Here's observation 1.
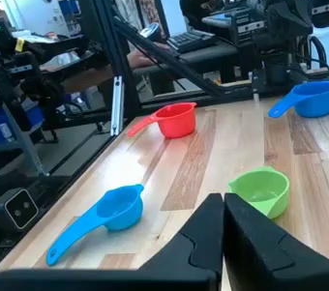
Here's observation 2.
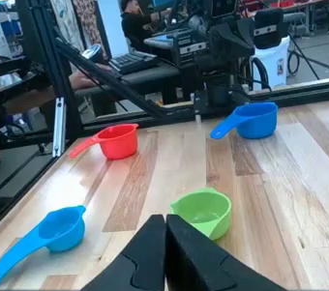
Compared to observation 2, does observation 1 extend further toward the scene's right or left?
left
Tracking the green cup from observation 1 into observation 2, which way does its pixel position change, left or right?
left
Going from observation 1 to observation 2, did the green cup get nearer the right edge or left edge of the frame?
left edge
